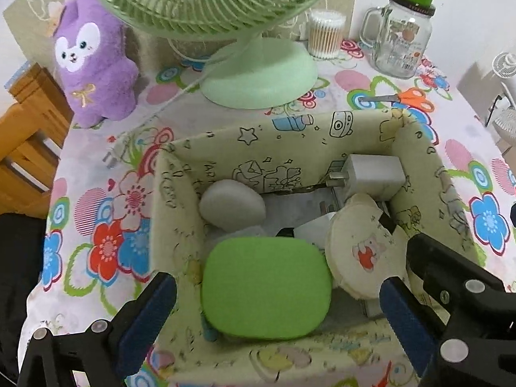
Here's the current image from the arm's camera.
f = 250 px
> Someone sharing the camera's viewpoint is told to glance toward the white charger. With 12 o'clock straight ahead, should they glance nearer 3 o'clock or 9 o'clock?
3 o'clock
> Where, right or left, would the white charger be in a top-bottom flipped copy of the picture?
right
